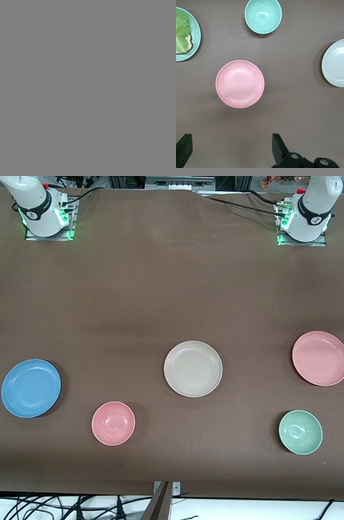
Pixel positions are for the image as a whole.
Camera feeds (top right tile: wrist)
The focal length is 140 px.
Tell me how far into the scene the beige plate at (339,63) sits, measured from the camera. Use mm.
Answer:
561 millimeters
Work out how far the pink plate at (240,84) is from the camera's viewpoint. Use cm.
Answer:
57 centimeters
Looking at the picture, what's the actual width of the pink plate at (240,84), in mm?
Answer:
197 millimeters
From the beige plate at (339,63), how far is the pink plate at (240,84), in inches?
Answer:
17 inches
